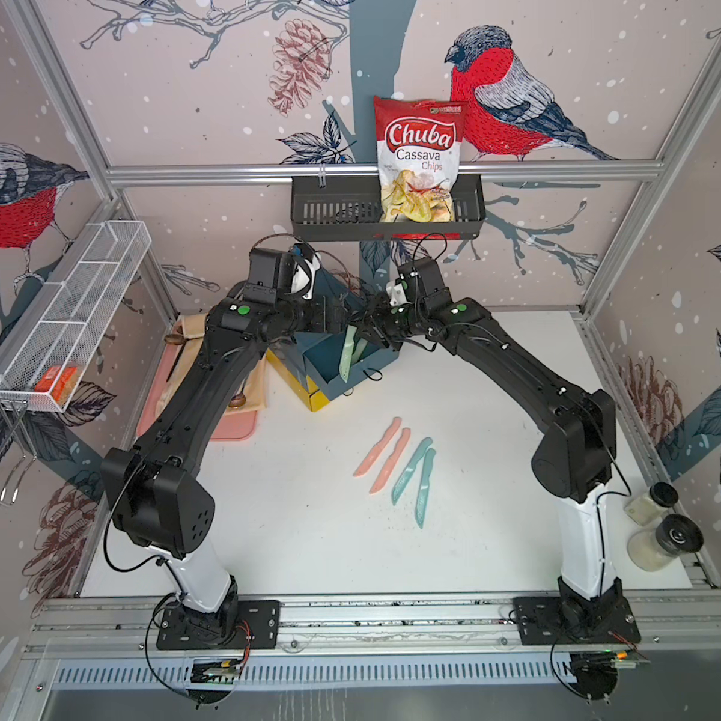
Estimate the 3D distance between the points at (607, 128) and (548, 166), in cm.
12.7
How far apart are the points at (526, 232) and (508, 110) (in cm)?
32.8
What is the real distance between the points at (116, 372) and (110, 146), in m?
0.491
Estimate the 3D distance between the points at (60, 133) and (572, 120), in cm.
102.3
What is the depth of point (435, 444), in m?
0.970
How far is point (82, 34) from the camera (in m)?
0.772
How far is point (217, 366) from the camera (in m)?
0.522
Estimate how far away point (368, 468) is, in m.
0.927
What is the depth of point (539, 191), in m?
1.028
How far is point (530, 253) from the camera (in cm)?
117.2
